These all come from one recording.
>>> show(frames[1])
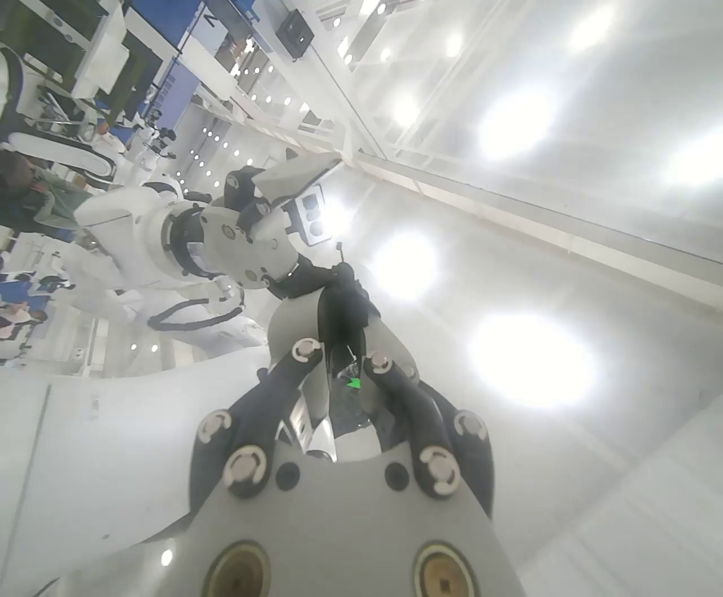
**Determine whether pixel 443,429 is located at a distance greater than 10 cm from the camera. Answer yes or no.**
No.

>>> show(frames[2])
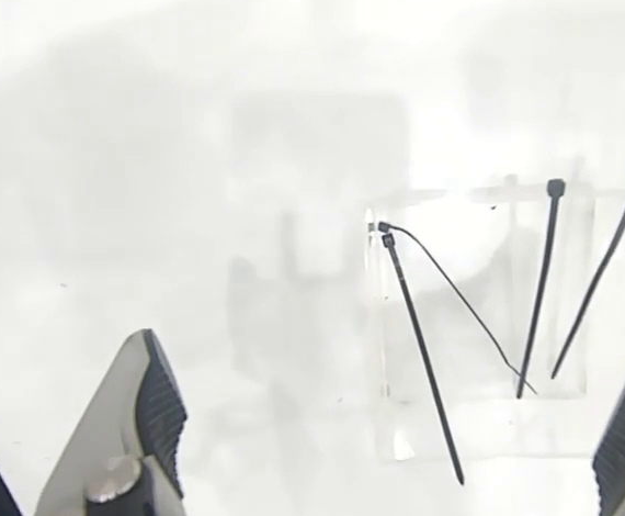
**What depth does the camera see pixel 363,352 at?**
Depth: 20 cm.

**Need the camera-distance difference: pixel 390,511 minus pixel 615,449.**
About 13 cm.

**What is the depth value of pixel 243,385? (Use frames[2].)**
It's roughly 21 cm from the lens.

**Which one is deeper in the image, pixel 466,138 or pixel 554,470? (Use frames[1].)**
The farther one is pixel 466,138.

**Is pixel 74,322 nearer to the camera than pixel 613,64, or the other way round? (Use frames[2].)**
Pixel 613,64.

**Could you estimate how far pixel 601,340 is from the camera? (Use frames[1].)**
Roughly 317 cm.

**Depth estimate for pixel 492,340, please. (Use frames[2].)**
It's about 19 cm away.

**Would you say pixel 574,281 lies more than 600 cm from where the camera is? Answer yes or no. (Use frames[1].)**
No.

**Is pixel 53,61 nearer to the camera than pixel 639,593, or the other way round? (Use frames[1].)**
Pixel 53,61.

